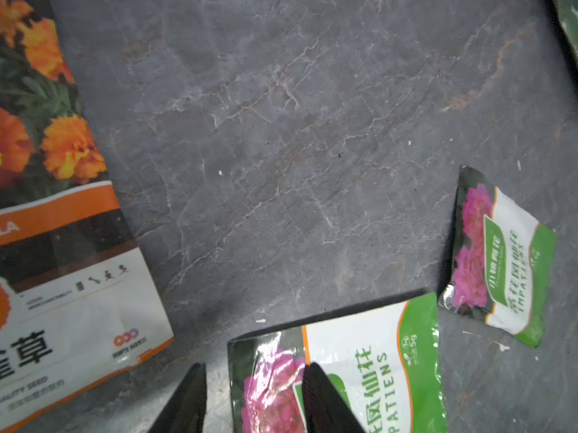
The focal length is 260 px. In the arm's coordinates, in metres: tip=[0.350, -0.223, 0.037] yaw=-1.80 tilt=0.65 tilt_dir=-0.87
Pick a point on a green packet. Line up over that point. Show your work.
Green packet: pixel (375, 349)
Where the gripper would land: (226, 340)
Gap right in the picture ≈ 0.095 m
Gap up in the picture ≈ -0.020 m
Picture right, in the arm's axes = (cos(yaw), sin(yaw)) = (cos(-1.80), sin(-1.80)) = (-0.227, -0.974)
Picture up, in the arm's axes = (-sin(yaw), cos(yaw)) = (0.974, -0.227)
Move = gap right × picture right + gap up × picture up = 0.095 × (-0.227, -0.974) + (-0.020) × (0.974, -0.227) = (-0.041, -0.088) m
Goal = tip + move = (0.350, -0.223) + (-0.041, -0.088) = (0.309, -0.311) m
Length of the move = √((-0.041)² + (-0.088)²) = 0.097 m
Lined up already (within 0.02 m)? 0.097 ≥ 0.02, so no
